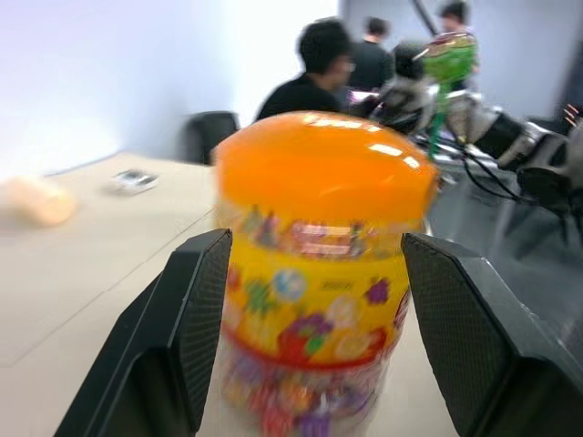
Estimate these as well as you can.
- Distance of the surface at (29, 223) from the lens?
A: 1769 millimeters B: 490 millimeters C: 931 millimeters D: 3361 millimeters
- B
- quick check: the surface at (456, 294) or the surface at (292, 202) closer to cam?
A: the surface at (292, 202) B: the surface at (456, 294)
- B
- what is distance of the surface at (487, 329) to the camera
A: 104 millimeters B: 62 millimeters C: 37 millimeters D: 176 millimeters
- B
- Which lies at a shorter distance from the camera: the surface at (275, 301) or the surface at (32, 203)?
A: the surface at (32, 203) B: the surface at (275, 301)
- B
- Let me know the depth of the surface at (362, 296).
A: 78 millimeters B: 300 millimeters C: 123 millimeters D: 192 millimeters
- D
- How distant is the surface at (292, 202) from the surface at (456, 294)?
A: 71 millimeters B: 176 millimeters C: 112 millimeters D: 278 millimeters
- C
